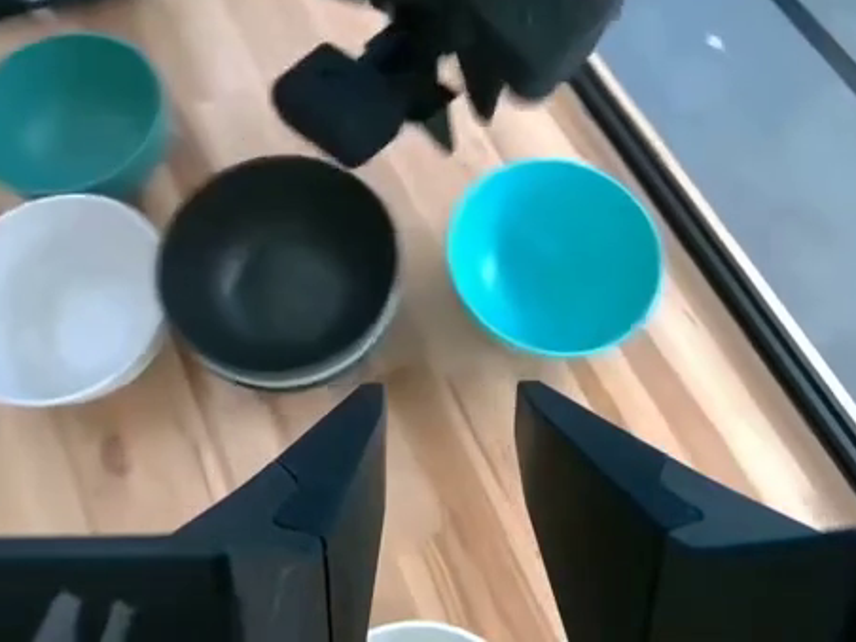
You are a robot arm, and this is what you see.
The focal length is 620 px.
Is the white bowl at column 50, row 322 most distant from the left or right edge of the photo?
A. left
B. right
B

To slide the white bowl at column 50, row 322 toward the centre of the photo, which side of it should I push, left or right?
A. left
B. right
A

